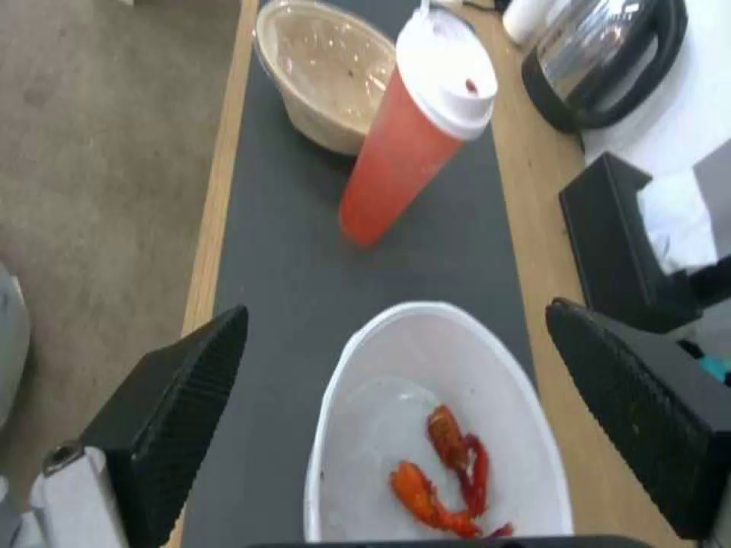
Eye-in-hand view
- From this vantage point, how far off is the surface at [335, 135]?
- 41 centimeters
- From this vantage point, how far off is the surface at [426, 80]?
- 28 centimeters
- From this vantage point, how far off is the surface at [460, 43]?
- 30 centimeters
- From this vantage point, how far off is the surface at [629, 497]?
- 50 centimeters
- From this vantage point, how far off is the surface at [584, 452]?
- 49 centimeters
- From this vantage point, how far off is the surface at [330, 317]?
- 38 centimeters
